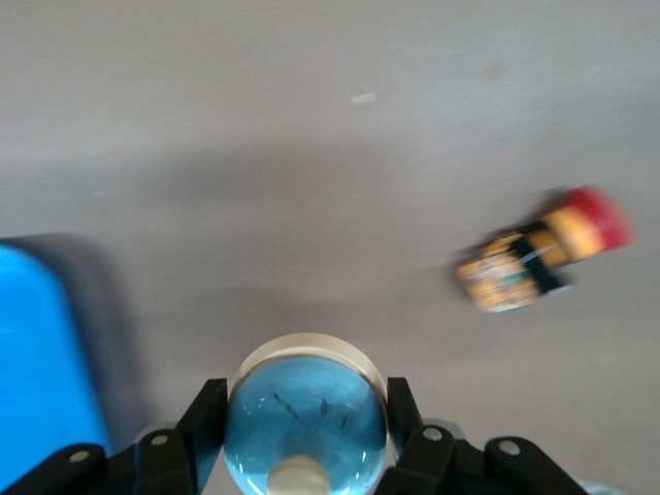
The depth of the blue bell located at <305, 432> is 13 centimeters.
The depth gap between the point at <430, 226> and the farther point at <142, 363> is 4 centimeters.
The camera sees the point at <233, 178> at a depth of 23 centimeters.
